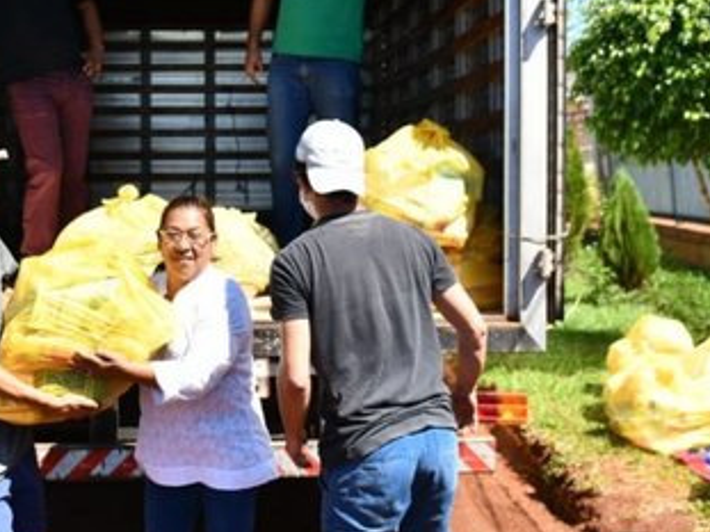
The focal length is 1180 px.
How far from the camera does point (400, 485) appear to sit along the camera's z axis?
314 centimetres

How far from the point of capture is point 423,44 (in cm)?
666

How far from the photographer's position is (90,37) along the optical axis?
6.02 meters

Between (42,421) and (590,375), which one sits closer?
(42,421)

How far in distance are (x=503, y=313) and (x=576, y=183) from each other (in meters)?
10.1

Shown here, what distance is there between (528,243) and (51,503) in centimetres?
294

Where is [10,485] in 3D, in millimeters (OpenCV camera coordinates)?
(-1021, 651, 3448)

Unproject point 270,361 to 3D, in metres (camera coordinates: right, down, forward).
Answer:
(-0.31, 0.35, 4.25)

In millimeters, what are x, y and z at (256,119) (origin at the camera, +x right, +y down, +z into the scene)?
(-752, -1120, 8978)

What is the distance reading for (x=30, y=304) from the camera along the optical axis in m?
3.48

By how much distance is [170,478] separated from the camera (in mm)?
3432

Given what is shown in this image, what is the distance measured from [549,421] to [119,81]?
417 centimetres

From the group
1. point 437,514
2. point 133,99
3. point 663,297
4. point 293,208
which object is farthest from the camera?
point 663,297

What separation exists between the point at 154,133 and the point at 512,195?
16.2 ft

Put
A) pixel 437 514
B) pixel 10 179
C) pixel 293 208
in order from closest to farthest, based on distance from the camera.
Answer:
1. pixel 437 514
2. pixel 293 208
3. pixel 10 179

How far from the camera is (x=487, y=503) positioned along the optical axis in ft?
20.0

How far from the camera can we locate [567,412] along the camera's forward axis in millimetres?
7202

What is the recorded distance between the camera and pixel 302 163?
3251 millimetres

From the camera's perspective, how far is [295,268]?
10.3ft

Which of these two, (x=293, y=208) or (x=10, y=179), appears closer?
(x=293, y=208)

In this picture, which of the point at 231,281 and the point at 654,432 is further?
the point at 654,432

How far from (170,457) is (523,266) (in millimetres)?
1662

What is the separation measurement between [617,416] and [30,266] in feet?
12.4
